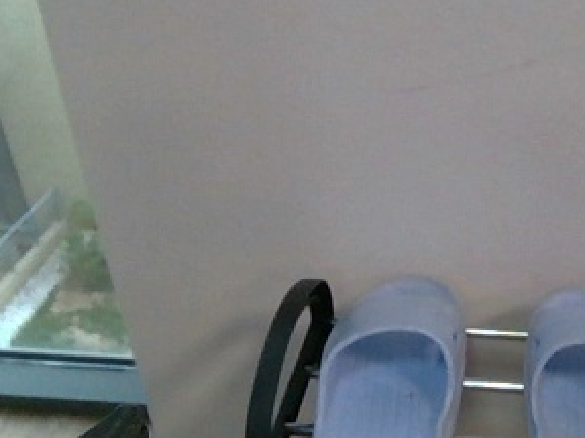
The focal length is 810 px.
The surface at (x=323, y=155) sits 61 cm from the camera.
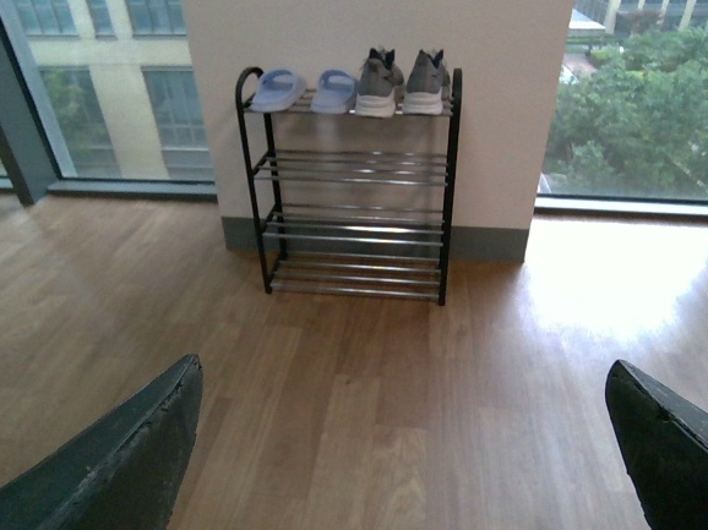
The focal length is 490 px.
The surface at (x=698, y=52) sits 141 cm from the camera.
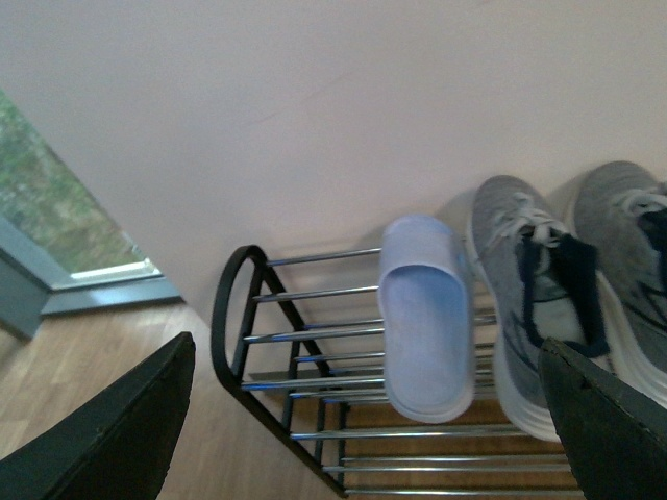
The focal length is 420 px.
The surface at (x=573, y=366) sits 9 cm from the camera.
